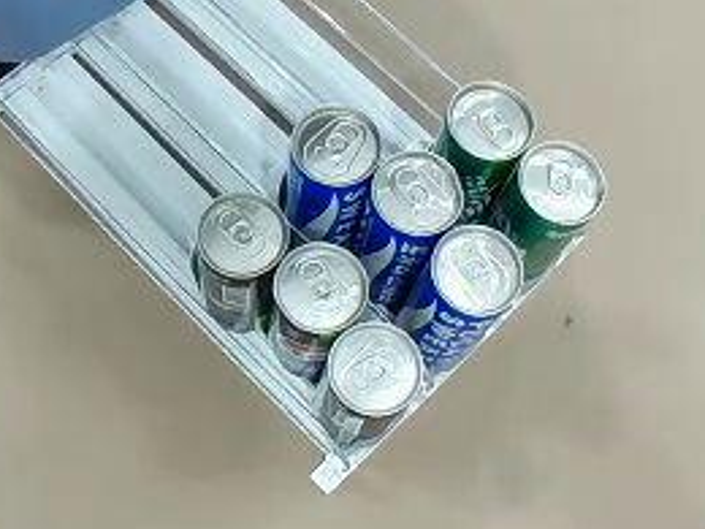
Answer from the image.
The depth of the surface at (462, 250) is 20.7 inches.
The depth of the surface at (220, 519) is 23.7 inches.
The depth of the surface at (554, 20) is 29.7 inches.
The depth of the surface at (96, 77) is 27.1 inches.
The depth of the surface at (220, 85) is 27.4 inches.
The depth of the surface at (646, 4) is 30.4 inches.
